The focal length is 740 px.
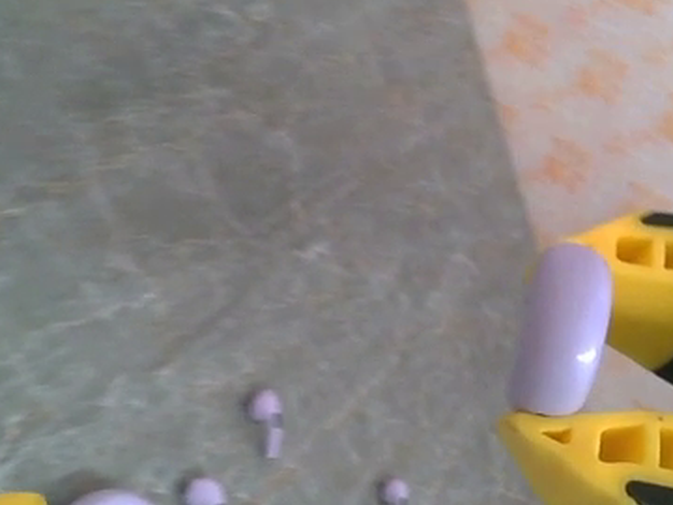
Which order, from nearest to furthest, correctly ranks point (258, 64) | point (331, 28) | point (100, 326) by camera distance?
point (100, 326) → point (258, 64) → point (331, 28)

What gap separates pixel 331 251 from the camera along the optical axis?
0.457m

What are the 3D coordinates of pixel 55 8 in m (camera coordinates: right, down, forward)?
(-0.128, -0.112, 0.342)

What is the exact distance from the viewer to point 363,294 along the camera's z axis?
47.2 cm

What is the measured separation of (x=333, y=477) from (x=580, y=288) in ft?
0.840

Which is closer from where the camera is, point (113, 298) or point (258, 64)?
point (113, 298)

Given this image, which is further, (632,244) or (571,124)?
(571,124)

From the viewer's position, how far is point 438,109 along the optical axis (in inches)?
24.85

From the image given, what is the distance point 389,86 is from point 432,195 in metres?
0.091

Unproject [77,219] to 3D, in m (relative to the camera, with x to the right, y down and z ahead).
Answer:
(-0.111, -0.014, 0.321)

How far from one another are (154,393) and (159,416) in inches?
0.40

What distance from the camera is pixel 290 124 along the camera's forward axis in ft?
1.505

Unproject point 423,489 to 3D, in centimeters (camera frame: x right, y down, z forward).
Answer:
(5.6, 15.1, 46.6)

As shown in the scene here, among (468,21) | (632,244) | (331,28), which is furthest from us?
(468,21)

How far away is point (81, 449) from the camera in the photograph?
0.294 m

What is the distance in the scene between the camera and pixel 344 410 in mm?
426

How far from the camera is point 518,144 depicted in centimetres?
78.4

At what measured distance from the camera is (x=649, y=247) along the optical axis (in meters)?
0.208

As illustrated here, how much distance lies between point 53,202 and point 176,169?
74 millimetres

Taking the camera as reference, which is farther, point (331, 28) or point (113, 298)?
point (331, 28)

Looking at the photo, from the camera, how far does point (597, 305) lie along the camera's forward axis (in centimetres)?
18.2

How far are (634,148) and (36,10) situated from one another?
0.575 m

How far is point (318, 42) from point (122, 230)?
0.235 metres
